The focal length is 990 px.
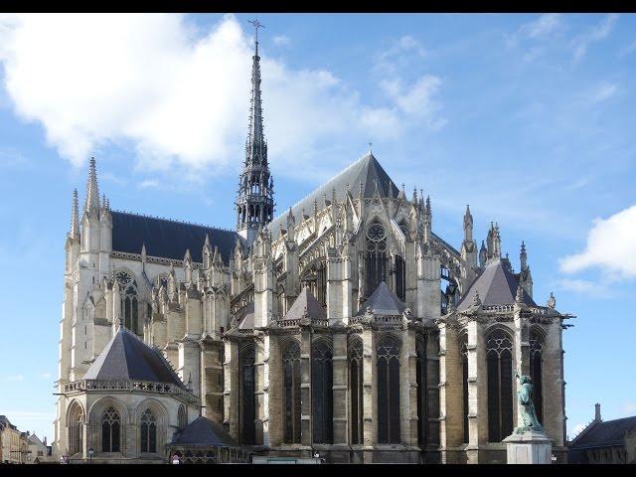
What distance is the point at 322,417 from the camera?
4744cm

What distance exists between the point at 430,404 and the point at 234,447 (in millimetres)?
9999

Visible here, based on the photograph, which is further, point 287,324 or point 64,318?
point 64,318

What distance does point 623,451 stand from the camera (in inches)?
2015

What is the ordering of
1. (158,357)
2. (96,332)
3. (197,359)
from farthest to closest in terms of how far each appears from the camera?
(96,332) > (197,359) > (158,357)

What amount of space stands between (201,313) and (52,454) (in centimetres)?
1887

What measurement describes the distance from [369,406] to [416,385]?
2.66 m

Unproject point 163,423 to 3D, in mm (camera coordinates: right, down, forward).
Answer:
(-6438, 7722, 41094)

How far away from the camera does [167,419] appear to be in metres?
41.2

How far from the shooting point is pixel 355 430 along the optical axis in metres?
47.1

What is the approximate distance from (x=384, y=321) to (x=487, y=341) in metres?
5.05

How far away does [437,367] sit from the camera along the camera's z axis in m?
48.1

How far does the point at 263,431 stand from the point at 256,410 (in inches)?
66.0

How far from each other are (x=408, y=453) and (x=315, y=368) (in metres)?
6.06

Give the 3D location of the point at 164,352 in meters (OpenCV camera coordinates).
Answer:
(-8.50, 6.30, 54.59)

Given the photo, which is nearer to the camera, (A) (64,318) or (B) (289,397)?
(B) (289,397)

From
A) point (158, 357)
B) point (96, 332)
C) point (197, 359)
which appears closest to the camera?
point (158, 357)

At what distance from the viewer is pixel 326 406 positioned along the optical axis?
47.6m

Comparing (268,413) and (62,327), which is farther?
(62,327)

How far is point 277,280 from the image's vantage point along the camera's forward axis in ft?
168

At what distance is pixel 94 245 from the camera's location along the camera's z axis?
2675 inches

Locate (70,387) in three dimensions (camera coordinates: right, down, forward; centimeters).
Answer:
(-1023, 613, 4069)

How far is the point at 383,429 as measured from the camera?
46438mm
